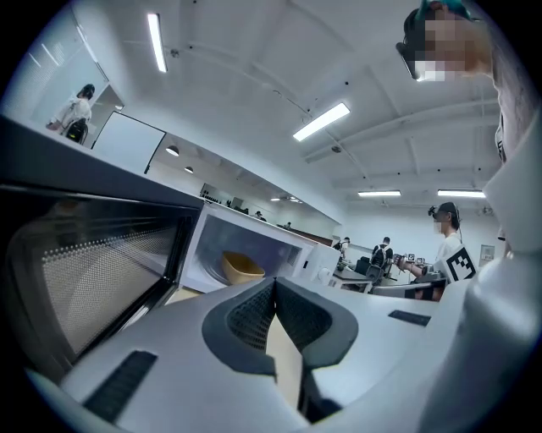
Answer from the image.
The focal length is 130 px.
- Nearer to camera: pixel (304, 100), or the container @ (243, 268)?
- The container @ (243, 268), it seems.
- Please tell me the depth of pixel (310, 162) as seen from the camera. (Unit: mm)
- Its depth is about 3581 millimetres.
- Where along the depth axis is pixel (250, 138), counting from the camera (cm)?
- I'd estimate 280.7 centimetres.
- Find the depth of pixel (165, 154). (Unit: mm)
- Roughly 2927 millimetres.
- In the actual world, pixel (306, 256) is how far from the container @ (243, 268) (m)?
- I get 0.213 metres.
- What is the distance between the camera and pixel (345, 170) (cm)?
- Roughly 333.5 centimetres.
